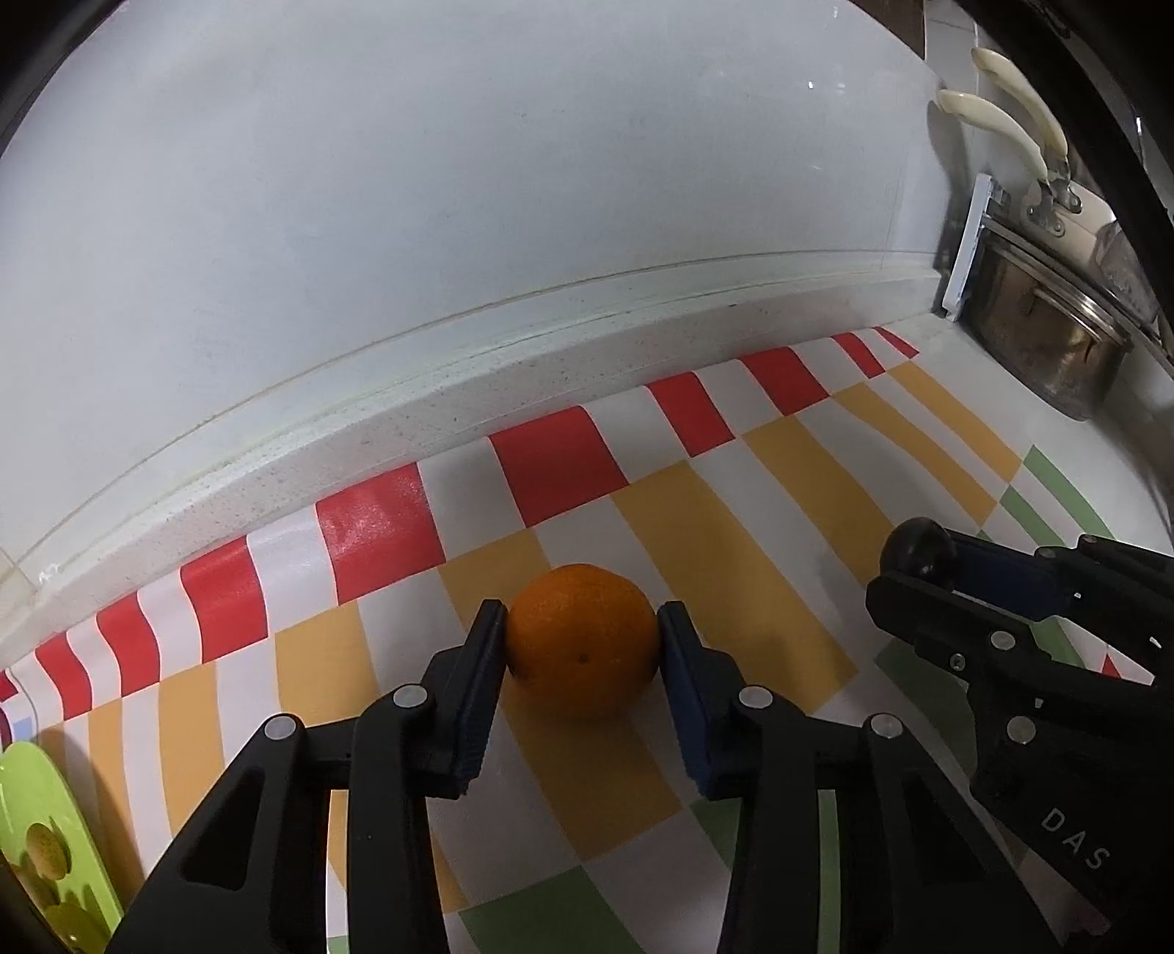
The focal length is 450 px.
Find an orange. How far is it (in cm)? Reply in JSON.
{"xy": [584, 639], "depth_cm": 9.9}
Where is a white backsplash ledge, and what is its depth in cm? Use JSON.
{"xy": [514, 368], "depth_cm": 16.5}
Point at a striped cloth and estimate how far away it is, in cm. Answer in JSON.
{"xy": [793, 456], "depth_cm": 18.6}
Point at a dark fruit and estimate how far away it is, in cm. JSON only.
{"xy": [918, 547], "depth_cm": 10.3}
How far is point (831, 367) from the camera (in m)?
0.227
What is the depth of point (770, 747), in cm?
6.1
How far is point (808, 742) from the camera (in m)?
0.061
